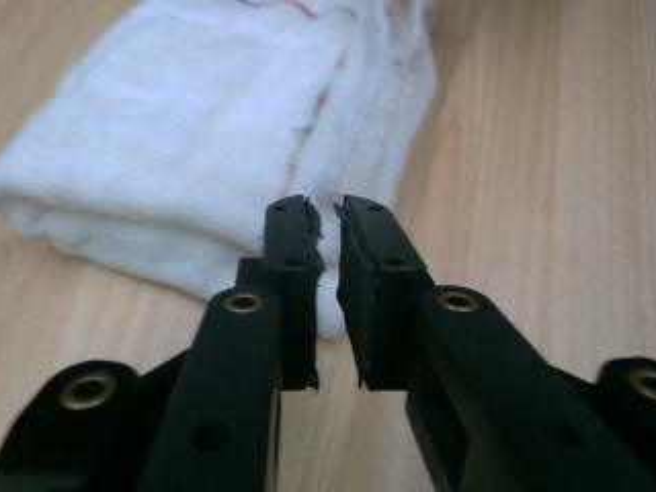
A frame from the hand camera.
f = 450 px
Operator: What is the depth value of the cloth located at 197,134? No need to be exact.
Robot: Somewhere near 15 cm.
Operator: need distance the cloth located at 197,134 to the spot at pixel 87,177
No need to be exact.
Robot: It's about 4 cm.
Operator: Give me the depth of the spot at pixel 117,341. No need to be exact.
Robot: Around 15 cm.
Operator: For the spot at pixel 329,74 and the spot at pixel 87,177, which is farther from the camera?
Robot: The spot at pixel 329,74.
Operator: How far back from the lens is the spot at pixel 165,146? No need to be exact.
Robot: 15 cm or so.
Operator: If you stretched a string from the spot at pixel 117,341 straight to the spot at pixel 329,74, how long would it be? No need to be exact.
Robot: They're about 12 cm apart.
